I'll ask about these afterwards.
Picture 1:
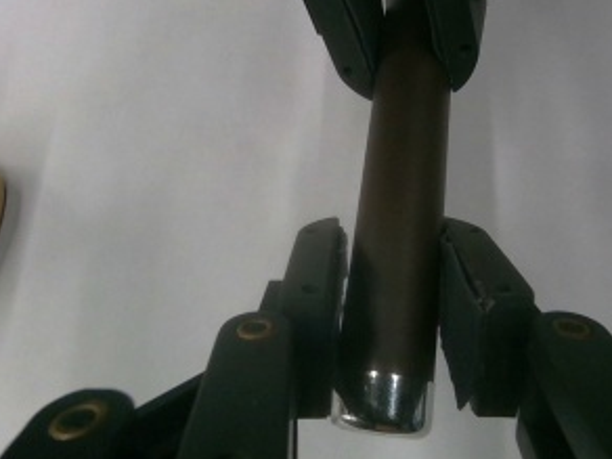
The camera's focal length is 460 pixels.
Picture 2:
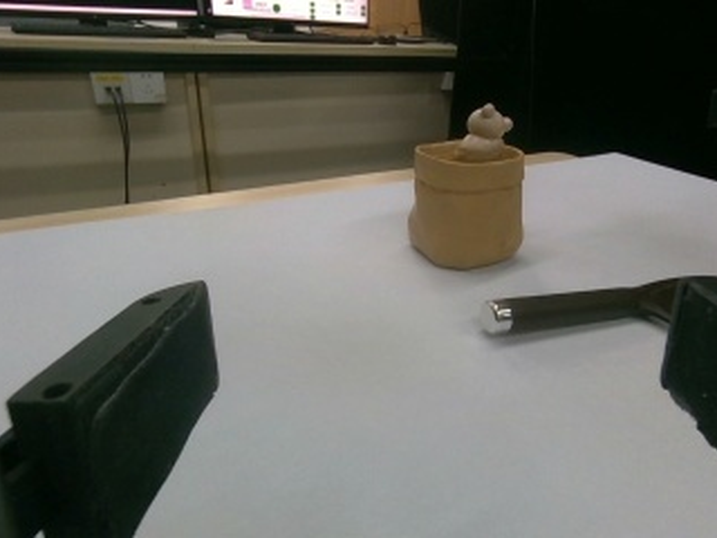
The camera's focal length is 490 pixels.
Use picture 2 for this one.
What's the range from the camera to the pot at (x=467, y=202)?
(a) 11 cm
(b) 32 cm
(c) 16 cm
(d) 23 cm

b

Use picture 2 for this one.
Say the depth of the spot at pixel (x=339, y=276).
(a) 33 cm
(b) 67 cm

a

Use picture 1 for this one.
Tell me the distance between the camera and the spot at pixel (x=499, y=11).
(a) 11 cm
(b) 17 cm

b

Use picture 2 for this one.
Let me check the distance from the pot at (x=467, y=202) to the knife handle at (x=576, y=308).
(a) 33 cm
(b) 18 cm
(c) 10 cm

c

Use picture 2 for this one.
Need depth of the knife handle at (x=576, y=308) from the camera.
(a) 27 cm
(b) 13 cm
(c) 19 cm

a

